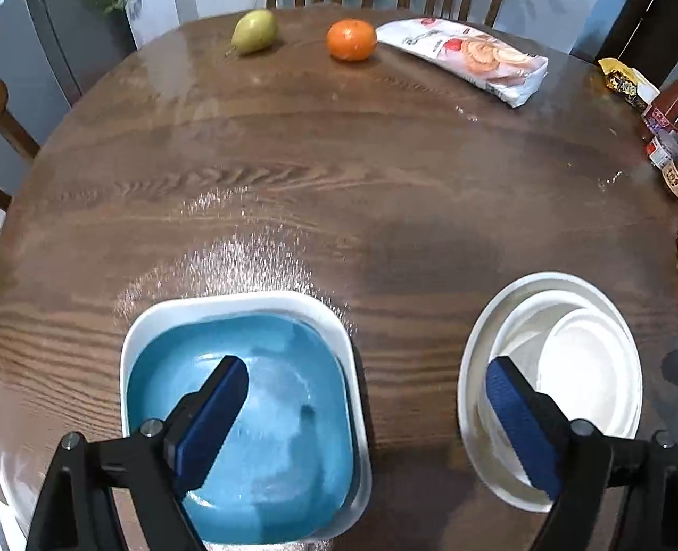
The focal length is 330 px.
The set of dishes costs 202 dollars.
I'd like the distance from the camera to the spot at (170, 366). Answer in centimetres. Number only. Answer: 17.5
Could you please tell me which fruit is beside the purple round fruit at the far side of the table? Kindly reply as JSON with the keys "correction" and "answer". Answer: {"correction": "The round fruit is orange, not purple.", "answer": "A yellowish-green fruit is beside it."}
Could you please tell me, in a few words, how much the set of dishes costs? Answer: 202 dollars.
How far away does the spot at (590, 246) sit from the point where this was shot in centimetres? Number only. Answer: 24.3
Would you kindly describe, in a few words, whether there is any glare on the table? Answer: Yes, bright speckled glare in places.
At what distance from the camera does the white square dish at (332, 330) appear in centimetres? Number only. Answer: 18.2
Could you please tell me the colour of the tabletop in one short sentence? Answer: The tabletop is brown.
